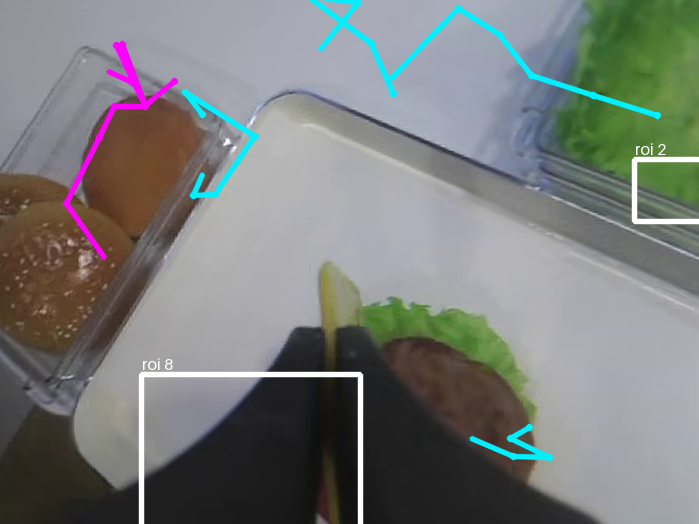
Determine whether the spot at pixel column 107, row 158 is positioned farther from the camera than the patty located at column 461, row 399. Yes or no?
yes
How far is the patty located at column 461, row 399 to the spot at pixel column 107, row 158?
~270mm
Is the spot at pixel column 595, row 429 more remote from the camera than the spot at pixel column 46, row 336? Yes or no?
no
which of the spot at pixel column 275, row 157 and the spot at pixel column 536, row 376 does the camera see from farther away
the spot at pixel column 275, row 157
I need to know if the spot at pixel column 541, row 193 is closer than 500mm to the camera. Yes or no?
yes
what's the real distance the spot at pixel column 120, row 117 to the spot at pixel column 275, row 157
~106mm
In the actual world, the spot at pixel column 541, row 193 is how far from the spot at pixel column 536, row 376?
~89mm
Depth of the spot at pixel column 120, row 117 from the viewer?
~398mm
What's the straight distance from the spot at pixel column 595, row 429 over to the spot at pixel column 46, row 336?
~303mm
